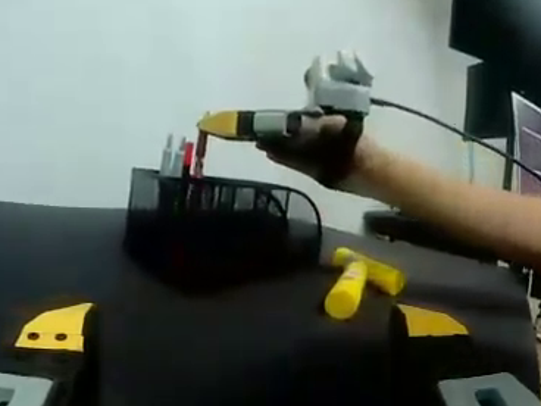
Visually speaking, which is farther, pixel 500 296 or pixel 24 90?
pixel 24 90

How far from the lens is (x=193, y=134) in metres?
0.69

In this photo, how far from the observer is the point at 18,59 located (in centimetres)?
36.8

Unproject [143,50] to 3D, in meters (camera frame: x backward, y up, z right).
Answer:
(-0.551, 0.313, -0.263)

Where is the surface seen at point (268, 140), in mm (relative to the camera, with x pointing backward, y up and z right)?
(-323, 66, -2)

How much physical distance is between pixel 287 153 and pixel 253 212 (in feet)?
0.31

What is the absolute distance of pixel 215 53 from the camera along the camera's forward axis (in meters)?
0.68

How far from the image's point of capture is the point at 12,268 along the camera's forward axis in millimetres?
199

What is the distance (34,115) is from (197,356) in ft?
1.69

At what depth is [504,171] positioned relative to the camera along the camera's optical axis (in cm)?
84.7

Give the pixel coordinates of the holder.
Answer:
(213, 215)

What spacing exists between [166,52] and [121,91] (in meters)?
0.14

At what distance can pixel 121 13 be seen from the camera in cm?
49.1

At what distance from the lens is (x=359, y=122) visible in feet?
1.00

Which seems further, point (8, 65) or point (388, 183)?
point (8, 65)

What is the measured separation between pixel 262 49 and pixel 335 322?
750 millimetres

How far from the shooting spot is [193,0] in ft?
1.97

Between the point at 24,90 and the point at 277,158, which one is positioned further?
the point at 24,90
